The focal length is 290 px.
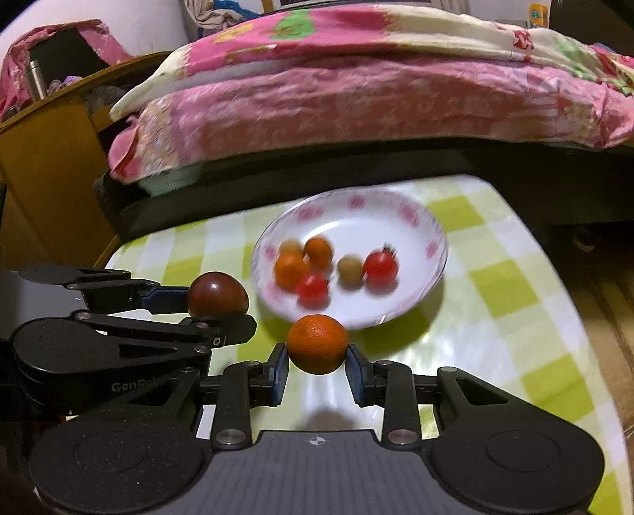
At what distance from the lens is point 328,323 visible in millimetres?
136

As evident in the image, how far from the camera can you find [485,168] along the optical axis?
33.1 cm

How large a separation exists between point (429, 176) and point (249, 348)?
0.299 metres

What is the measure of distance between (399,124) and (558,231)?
627 millimetres

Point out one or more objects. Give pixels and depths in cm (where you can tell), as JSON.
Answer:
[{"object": "wooden cabinet", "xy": [43, 166]}, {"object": "tomato", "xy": [216, 294], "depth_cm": 17.6}]

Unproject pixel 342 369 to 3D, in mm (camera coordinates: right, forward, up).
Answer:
(18, 218, -69)

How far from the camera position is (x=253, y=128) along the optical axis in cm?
31.8

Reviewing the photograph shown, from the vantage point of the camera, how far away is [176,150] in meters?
0.341

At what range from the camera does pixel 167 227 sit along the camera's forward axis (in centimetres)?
40.5

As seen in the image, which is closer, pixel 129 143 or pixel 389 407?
pixel 389 407

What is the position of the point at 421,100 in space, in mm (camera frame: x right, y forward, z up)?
(123, 290, 214)

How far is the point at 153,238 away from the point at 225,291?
0.290 meters

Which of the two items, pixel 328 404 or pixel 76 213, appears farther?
pixel 76 213

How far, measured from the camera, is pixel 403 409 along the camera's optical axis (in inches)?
2.66

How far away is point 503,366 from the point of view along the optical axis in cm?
18.4

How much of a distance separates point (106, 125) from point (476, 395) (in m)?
1.045

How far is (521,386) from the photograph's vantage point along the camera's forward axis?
169mm

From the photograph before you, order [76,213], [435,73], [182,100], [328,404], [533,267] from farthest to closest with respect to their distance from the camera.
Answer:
1. [76,213]
2. [182,100]
3. [435,73]
4. [533,267]
5. [328,404]
